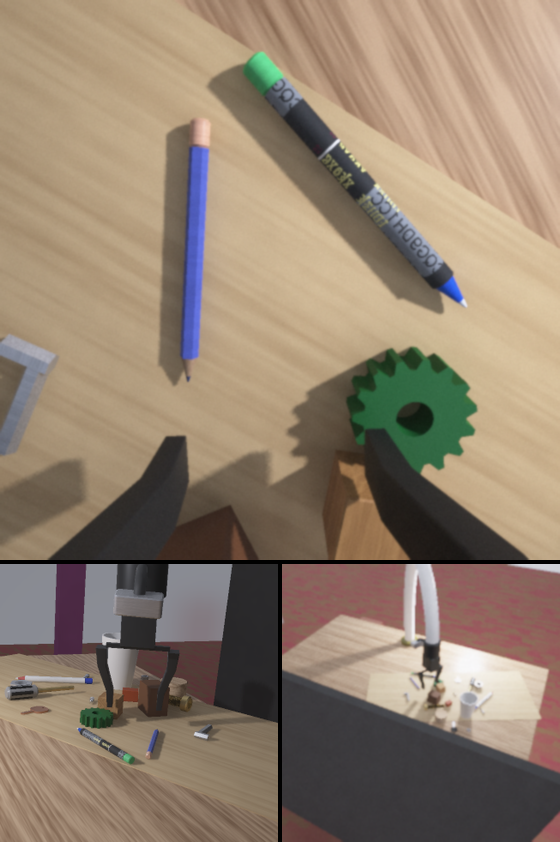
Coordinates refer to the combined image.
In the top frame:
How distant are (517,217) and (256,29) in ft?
0.389

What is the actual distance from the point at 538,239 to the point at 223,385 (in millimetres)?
135

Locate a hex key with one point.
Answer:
[26,388]

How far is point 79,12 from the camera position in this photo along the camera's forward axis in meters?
0.153

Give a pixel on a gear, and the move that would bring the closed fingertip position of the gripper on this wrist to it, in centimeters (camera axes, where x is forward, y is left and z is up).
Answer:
[406, 386], offset (0.8, -4.8, 2.2)

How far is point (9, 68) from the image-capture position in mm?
156

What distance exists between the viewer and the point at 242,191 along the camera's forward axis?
0.164m

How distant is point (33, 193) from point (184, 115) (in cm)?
6.4

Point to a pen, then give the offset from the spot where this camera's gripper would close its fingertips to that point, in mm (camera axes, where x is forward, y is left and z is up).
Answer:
[350, 174], offset (0, -26, 98)

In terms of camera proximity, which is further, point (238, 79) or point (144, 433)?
point (144, 433)

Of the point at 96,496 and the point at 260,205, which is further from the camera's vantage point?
the point at 96,496

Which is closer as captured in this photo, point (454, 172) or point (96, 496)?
point (454, 172)

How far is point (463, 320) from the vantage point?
173mm

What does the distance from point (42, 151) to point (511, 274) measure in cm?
18.2

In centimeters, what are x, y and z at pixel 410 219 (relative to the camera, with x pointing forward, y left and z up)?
(16.6, -4.9, 2.3)

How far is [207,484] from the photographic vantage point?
0.607ft

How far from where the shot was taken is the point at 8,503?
0.611 feet

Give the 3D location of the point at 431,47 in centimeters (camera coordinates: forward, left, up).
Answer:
(15.6, -5.4, 8.3)

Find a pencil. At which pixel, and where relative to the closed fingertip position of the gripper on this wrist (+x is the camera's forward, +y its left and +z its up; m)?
(194,242), offset (0.007, 0.030, 0.075)

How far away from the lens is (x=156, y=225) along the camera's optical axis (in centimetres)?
16.6

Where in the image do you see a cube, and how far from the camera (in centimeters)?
(354, 515), 15.3 centimeters

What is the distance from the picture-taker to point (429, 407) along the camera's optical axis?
0.543 ft
